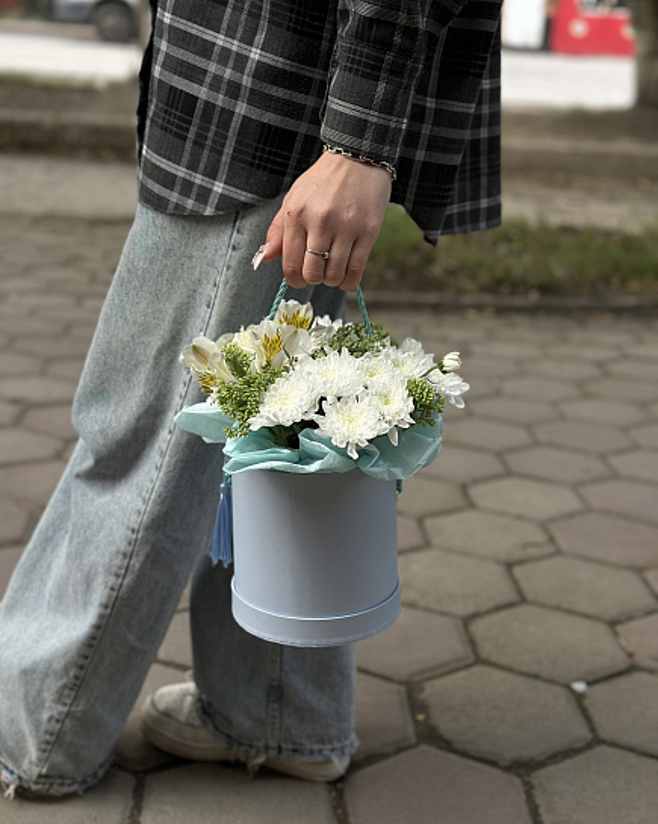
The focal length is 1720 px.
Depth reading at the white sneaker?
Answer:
~1.91m
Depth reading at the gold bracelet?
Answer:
~1.56m
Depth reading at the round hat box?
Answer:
~1.58m
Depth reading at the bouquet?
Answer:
~1.53m
